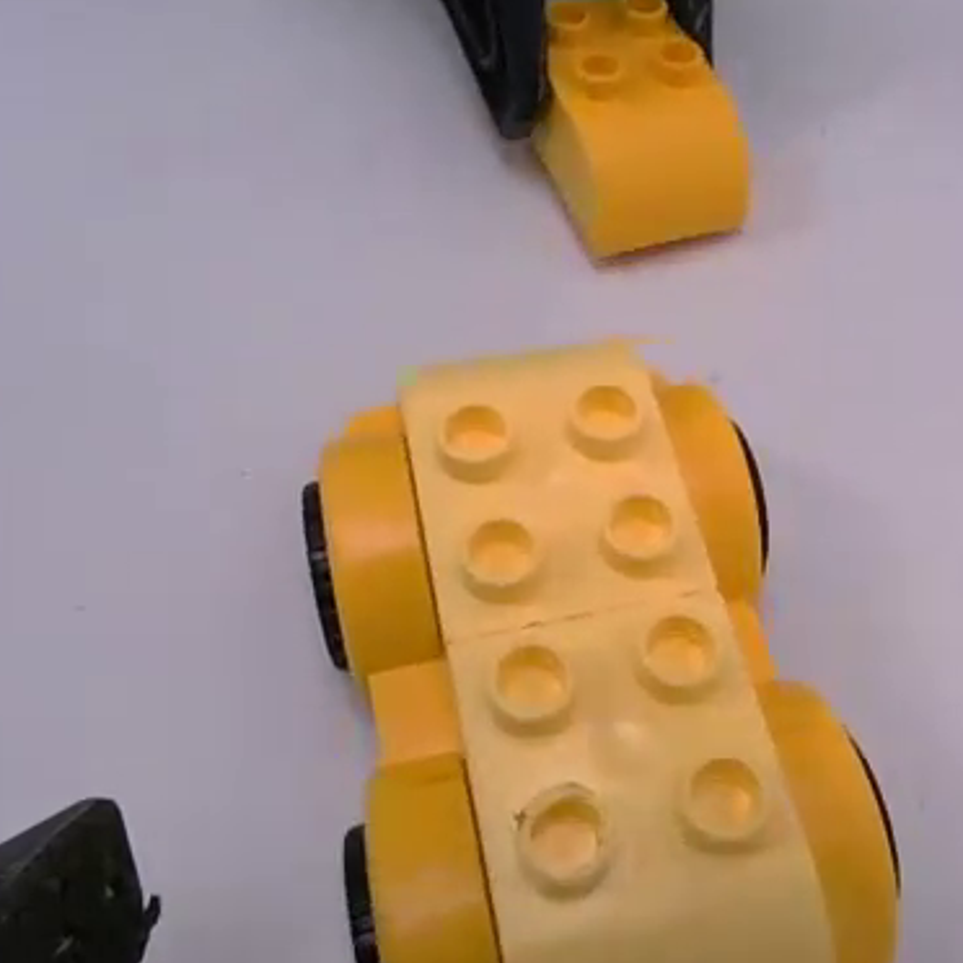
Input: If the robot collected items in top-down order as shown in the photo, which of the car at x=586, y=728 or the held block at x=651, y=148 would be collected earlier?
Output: The held block.
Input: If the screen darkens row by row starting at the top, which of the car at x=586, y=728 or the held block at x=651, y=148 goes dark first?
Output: The held block.
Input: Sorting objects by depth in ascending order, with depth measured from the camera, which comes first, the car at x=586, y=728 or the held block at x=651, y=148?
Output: The car.
